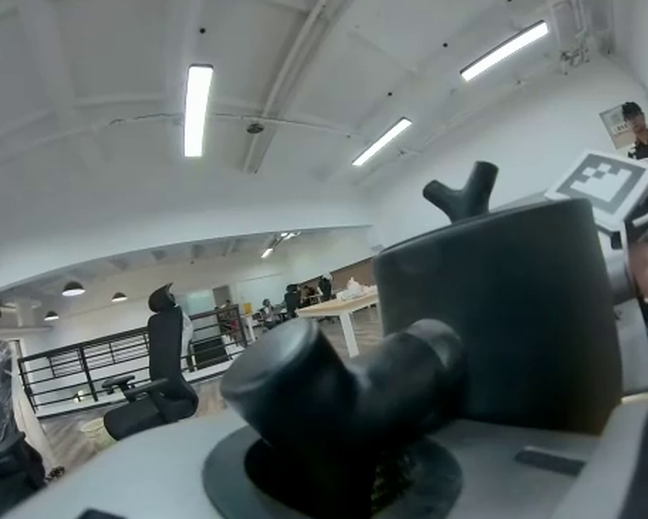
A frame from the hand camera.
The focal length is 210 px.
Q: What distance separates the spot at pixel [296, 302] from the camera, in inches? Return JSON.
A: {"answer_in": 176.9}
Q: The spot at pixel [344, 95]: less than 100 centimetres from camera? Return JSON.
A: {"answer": false}
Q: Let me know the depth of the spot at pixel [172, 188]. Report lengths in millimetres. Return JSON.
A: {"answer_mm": 3244}
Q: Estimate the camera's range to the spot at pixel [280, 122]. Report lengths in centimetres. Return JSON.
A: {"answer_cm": 249.2}
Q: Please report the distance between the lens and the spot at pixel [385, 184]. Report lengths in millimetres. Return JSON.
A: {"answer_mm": 4935}
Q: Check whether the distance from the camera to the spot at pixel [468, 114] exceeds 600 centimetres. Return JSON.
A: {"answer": false}
